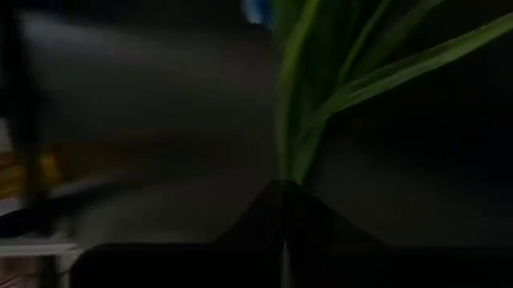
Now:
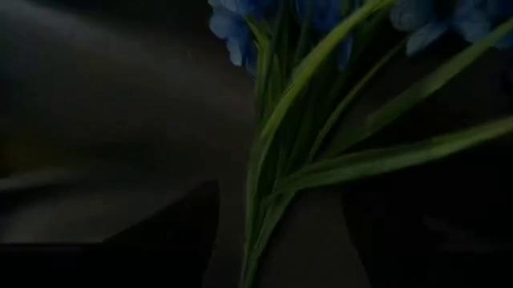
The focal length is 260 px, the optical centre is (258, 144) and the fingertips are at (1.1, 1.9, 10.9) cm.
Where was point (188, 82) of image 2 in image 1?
[216, 69]
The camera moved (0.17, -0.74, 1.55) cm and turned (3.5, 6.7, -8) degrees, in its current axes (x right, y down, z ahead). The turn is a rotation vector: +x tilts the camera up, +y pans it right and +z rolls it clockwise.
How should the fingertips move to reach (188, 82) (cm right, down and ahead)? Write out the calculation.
Match in image 1: (216, 69)
Lens distortion: small
Without the rotation = (216, 69) rotated by (-3.5, -6.7, 8) degrees = (195, 77)
Parallax in x = 195 − 188 = 7 px, too small to triangulate
Depth by eye ≈ 16.6 cm
Right of the camera = (x − centre x) × depth ÷ focal length = (188 − 258) × 16.6 ÷ 260 = -4.5 cm
Down from the camera = (y − centre y) × depth ÷ focal length = (82 − 144) × 16.6 ÷ 260 = -4.0 cm
Offset = (right, down, depth) − fingertips = (-4.5, -4.0, 16.6) − (1.1, 1.9, 10.9) = (-5.6, -5.9, 5.7) cm
Is that point where the fingertips would close? no
